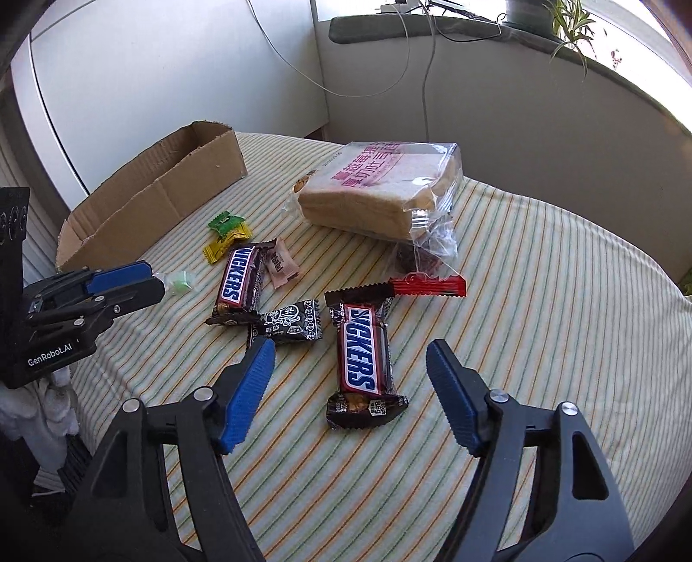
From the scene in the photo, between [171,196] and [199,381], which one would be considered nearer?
[199,381]

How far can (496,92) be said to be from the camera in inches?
14.68

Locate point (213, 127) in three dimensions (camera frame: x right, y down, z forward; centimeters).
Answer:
(-17.8, -19.5, 28.3)

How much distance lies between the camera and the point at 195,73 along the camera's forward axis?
31.3 cm

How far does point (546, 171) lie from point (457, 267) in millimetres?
476

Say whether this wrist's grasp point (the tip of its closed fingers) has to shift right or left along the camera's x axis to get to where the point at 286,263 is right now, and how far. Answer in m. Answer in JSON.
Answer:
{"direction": "left", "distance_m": 0.045}

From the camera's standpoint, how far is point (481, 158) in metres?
0.500

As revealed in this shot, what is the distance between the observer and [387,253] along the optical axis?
191mm

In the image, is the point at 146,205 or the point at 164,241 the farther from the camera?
the point at 164,241

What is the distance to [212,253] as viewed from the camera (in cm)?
21.0

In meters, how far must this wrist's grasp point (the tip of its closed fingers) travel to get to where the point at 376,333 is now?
0.017

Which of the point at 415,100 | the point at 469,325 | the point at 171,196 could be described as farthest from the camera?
the point at 415,100

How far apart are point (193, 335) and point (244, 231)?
100mm

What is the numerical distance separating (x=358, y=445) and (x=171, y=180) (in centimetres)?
27.2

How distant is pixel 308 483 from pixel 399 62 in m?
0.673

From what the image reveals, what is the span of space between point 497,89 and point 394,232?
1.578 ft

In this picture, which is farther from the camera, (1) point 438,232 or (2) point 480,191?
(2) point 480,191

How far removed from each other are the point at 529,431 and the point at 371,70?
0.678 meters

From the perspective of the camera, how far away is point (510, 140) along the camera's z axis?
0.428m

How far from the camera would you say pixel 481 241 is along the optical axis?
18.9 centimetres

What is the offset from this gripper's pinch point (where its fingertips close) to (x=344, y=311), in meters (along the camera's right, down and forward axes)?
(-0.003, -0.015, 0.026)

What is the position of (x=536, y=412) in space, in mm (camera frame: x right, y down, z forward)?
(61, 45, 61)

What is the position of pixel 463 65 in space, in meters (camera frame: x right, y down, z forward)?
(0.231, -0.414, 0.370)

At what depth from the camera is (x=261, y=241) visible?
0.701 ft

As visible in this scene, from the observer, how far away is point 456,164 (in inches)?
6.44

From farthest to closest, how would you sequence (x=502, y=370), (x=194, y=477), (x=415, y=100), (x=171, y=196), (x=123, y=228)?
(x=415, y=100) > (x=171, y=196) > (x=123, y=228) > (x=502, y=370) > (x=194, y=477)

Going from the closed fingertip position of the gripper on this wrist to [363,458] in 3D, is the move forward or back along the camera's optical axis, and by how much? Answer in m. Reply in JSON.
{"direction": "back", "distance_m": 0.018}
